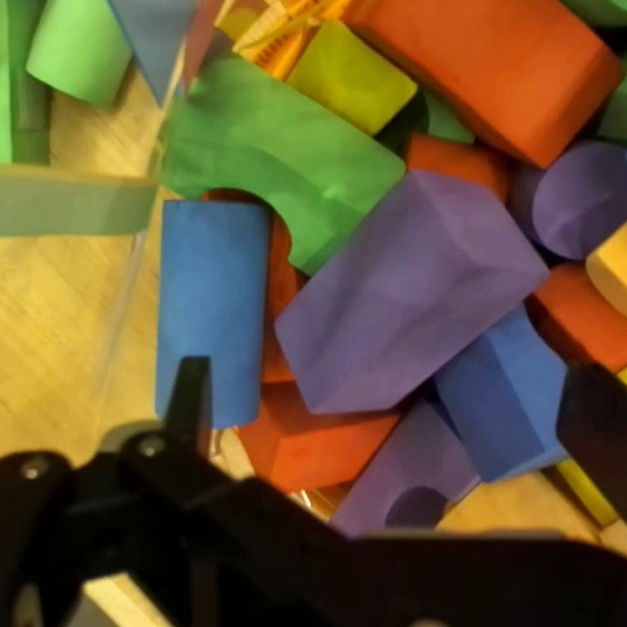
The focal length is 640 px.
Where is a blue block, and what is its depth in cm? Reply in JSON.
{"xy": [212, 232], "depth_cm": 21.2}
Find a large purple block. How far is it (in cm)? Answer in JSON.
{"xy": [418, 477], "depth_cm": 24.5}
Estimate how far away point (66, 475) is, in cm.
10.5
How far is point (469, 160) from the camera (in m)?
0.223
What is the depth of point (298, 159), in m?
0.203
